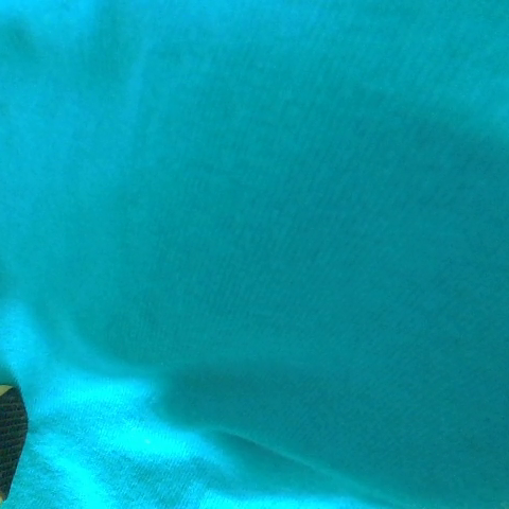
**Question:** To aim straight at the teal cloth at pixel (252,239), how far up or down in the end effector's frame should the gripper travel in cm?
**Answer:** 4.2 centimeters up.

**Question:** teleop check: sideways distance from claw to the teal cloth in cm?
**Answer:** 0.4 centimeters to the right.

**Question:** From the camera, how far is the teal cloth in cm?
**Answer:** 7.4 centimeters.

